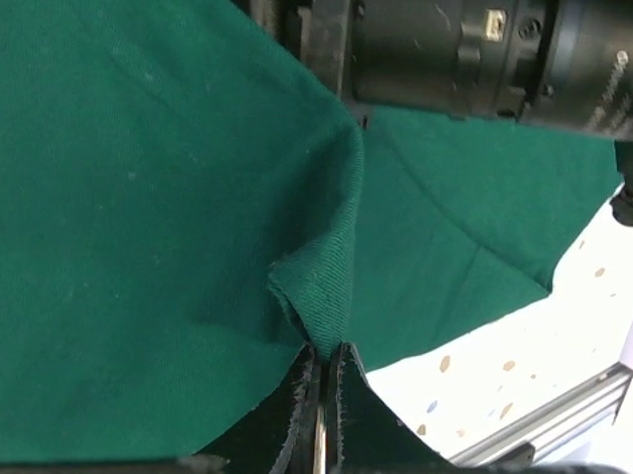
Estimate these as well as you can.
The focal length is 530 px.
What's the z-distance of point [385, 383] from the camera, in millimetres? 395 millimetres.
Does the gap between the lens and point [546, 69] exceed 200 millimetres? No.
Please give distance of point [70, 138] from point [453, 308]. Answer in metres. 0.264 metres.
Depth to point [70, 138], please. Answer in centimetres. 21.6 centimetres.
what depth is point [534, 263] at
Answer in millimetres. 430 millimetres.
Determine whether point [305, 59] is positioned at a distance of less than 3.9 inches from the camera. No.
